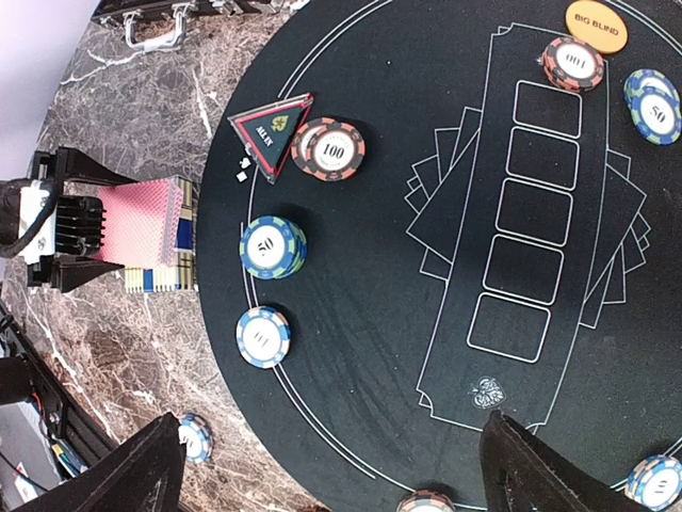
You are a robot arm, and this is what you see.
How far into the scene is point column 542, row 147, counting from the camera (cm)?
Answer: approx. 19.4 centimetres
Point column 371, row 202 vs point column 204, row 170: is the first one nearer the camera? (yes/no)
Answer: yes
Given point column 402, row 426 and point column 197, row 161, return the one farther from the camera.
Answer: point column 197, row 161
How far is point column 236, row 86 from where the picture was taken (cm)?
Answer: approx. 27.4 centimetres
